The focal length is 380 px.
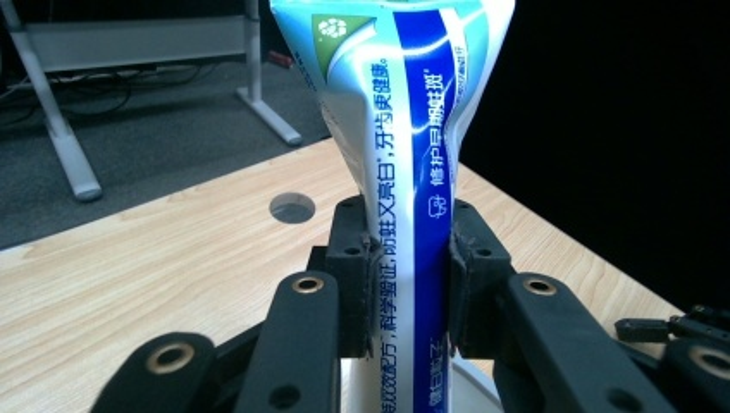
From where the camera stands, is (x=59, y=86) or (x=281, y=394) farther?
(x=59, y=86)

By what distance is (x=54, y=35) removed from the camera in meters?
1.16

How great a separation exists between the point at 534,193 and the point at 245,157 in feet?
3.57

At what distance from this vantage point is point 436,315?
0.09 m

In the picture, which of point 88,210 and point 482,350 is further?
point 88,210

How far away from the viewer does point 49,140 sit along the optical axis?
129.6 centimetres

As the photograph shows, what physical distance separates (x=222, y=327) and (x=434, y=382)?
9.89 inches

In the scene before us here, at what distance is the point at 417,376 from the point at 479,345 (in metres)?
0.02

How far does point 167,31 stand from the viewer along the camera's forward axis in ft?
4.43

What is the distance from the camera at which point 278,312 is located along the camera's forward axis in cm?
6.3

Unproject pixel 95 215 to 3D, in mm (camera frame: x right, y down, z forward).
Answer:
(-806, 27, 1108)

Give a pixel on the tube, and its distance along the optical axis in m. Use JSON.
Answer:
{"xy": [414, 214], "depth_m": 0.081}

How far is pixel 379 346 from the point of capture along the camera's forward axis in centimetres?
8.7

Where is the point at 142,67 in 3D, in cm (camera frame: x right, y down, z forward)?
(-103.0, -64.2, 171.0)

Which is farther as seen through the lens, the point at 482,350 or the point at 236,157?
the point at 236,157

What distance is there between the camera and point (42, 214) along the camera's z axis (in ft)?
3.53

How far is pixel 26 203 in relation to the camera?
1.09 m

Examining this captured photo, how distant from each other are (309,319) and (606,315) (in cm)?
41.7
